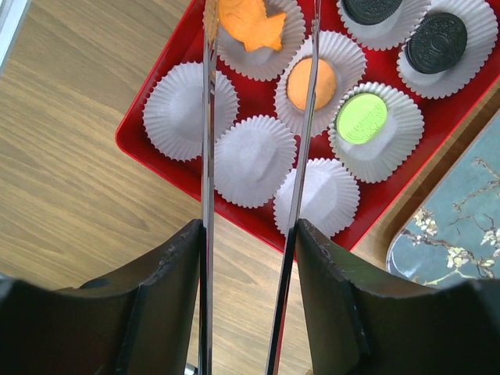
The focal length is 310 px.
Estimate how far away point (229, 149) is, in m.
0.257
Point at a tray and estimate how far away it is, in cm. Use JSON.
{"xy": [447, 245], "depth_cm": 30.6}
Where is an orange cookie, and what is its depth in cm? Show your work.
Position in the image: (244, 19)
Edges: (222, 25), (283, 25)
Size in the image = 283 - 222 = 61 px
Actual size ≈ 4.8 cm
Depth = focal length × actual size / size in the image = 310 × 4.8 / 61 = 24.4 cm
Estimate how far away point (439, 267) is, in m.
0.313
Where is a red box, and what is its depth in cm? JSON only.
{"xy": [443, 113], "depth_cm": 24.5}
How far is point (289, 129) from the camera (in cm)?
25.2
